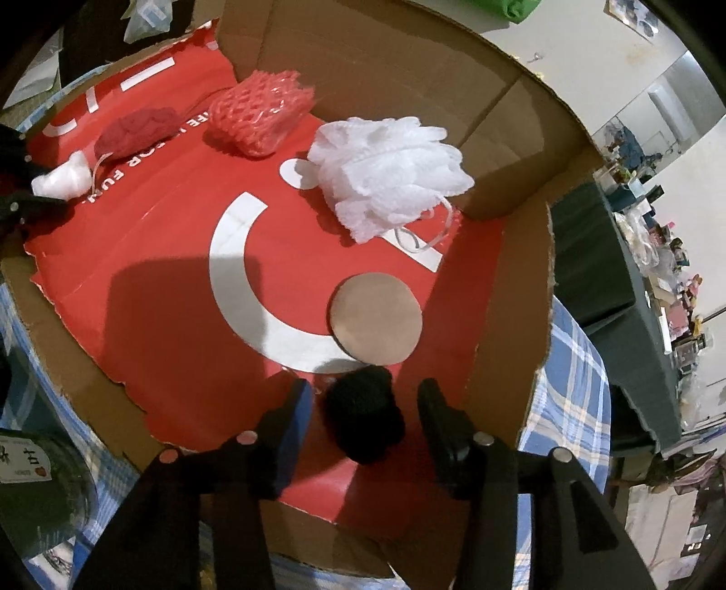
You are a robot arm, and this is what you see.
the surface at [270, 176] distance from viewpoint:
16.6 cm
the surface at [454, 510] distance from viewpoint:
8.2 cm
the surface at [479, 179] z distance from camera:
19.4 cm
